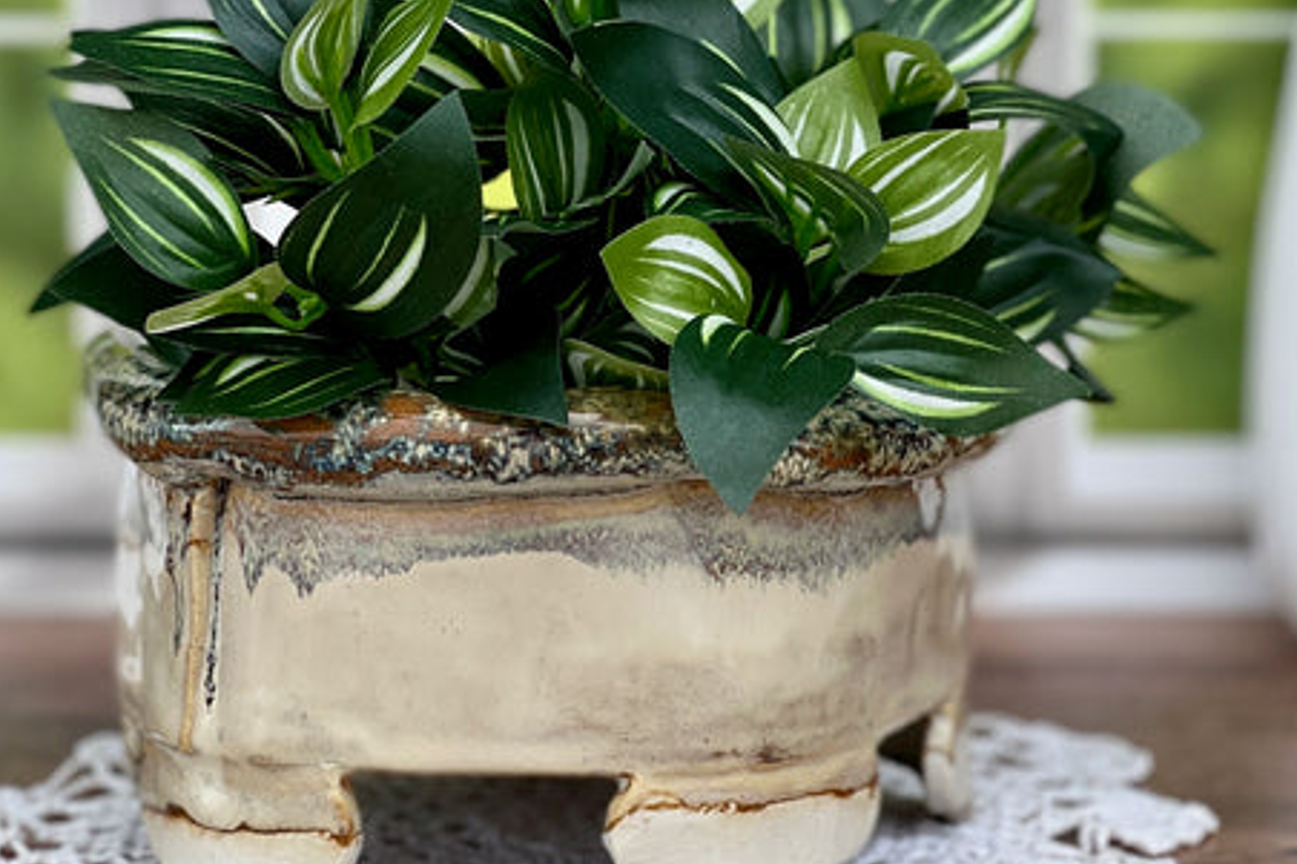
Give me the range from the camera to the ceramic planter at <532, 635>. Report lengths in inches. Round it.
27 inches.
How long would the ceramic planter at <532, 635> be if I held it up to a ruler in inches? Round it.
6 inches.
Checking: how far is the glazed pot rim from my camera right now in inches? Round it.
26 inches.
